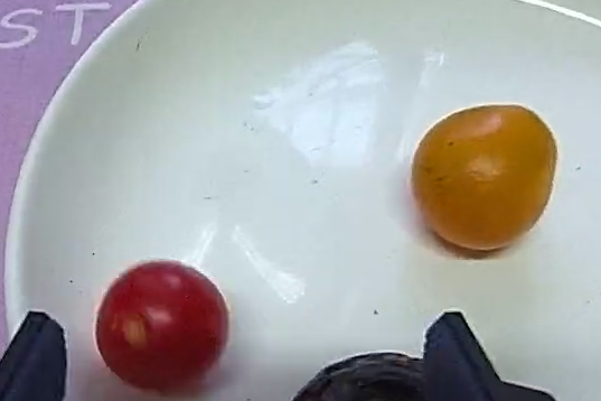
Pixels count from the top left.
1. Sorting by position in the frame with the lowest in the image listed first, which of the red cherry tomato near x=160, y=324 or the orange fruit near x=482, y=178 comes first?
the red cherry tomato
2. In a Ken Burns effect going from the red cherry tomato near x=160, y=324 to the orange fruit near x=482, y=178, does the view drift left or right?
right
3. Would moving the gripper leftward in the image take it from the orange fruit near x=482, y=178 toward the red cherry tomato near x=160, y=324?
yes
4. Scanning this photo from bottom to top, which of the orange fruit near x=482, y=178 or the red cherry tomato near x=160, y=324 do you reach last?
the orange fruit
